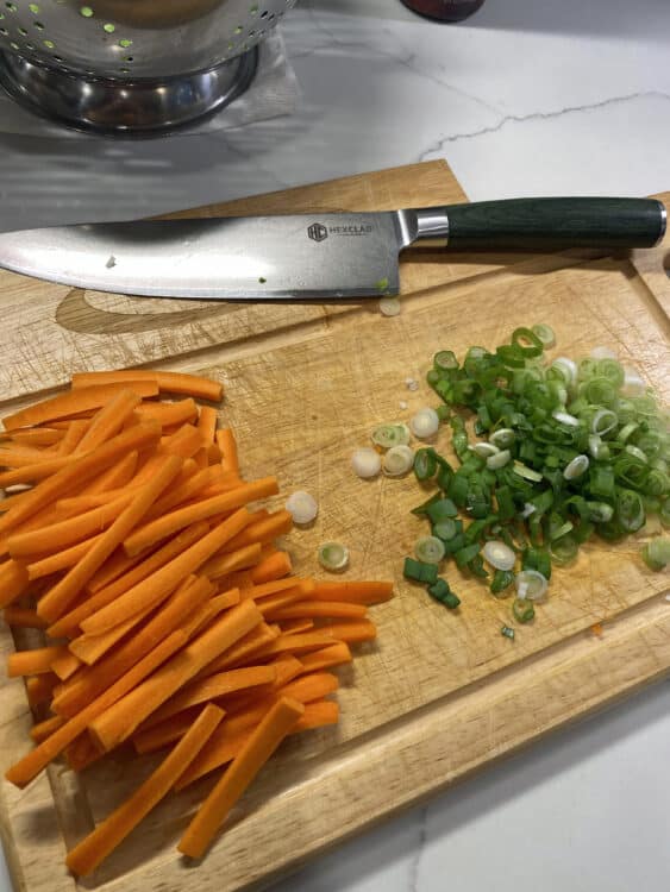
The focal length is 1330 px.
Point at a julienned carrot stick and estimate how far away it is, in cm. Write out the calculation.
Position in the image: (91, 713)
Endpoints: (10, 781), (181, 634)
Size in the image = sqrt((181 - 10)^2 + (781 - 634)^2) = 225 px
Real size ≈ 9.2 cm
Depth = focal length * real size / size in the image = 1330 * 9.2 / 225 = 54.4 cm
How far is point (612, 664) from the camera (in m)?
0.630
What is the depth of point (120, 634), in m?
0.542
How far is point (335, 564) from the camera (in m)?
0.633
